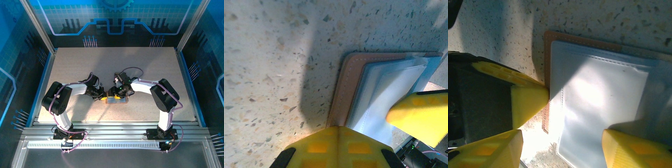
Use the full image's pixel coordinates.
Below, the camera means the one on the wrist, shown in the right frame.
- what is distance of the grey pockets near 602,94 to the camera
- 83 millimeters
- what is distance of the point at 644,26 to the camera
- 66 millimeters
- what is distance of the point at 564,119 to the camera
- 114 millimeters
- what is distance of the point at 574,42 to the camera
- 92 millimeters
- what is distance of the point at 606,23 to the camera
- 77 millimeters
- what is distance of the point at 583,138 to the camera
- 106 millimeters
